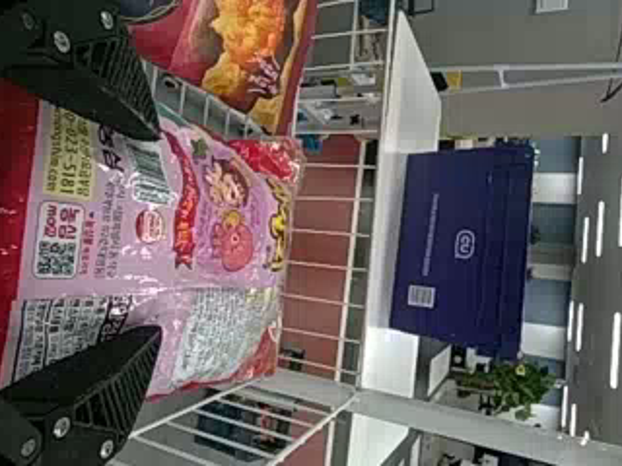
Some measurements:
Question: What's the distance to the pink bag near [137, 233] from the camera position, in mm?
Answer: Approx. 158 mm

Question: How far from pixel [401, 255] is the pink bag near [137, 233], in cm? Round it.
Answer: Approx. 104 cm

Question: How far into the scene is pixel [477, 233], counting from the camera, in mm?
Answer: Approx. 1051 mm

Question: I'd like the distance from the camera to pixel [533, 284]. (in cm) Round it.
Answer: Approx. 861 cm

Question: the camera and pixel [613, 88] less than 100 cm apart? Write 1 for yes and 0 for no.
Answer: 0

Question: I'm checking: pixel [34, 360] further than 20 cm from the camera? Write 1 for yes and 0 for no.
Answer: 0

